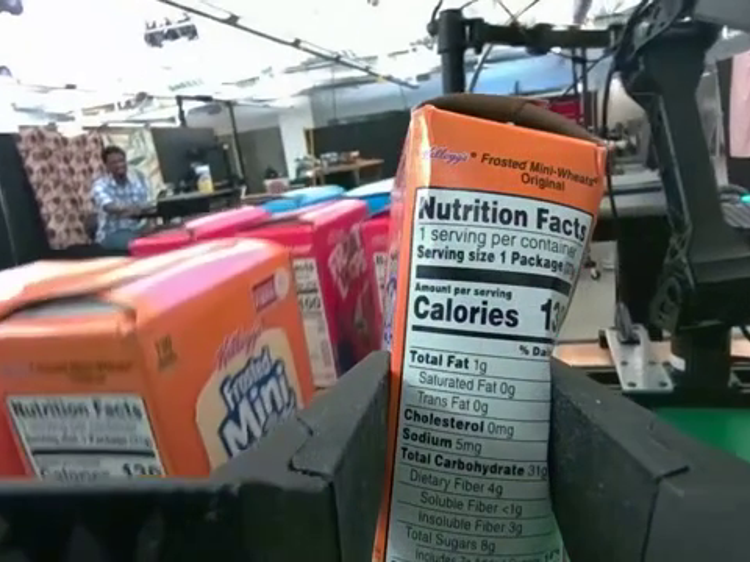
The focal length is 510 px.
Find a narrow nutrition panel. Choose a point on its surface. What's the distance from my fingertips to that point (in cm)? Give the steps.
Where the fingertips would meet: pixel (460, 374), depth: about 11.0 cm
Narrow nutrition panel: pixel (488, 359), depth: about 8.9 cm
Ahead = object depth - fingertip depth = 8.9 - 11.0 = -2.1 cm
Right of the fingertips: about 0.3 cm
Down from the fingertips: about -0.6 cm
Distance = sqrt(ahead^2 + right^2 + down^2) = sqrt((-2.1)^2 + 0.3^2 + (-0.6)^2) = 2.2 cm
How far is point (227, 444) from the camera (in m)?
0.127
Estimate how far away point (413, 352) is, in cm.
9.1
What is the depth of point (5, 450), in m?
0.127
